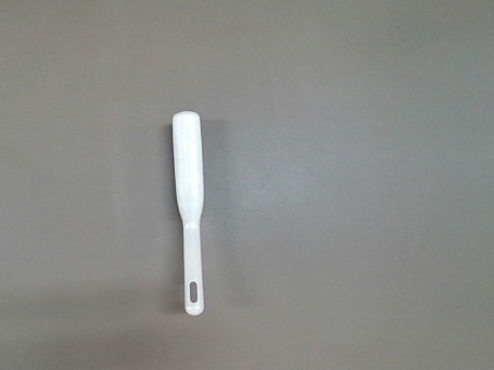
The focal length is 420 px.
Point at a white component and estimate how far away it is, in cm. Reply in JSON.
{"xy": [186, 121], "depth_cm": 56.6}
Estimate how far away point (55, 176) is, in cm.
62.2
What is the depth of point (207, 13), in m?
0.611
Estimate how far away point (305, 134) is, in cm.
61.7
